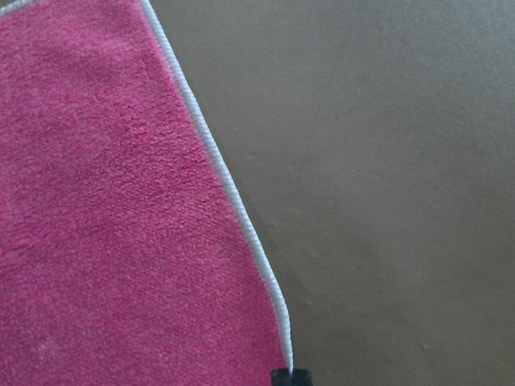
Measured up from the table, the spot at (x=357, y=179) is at 0.00 m.
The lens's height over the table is 0.18 m.
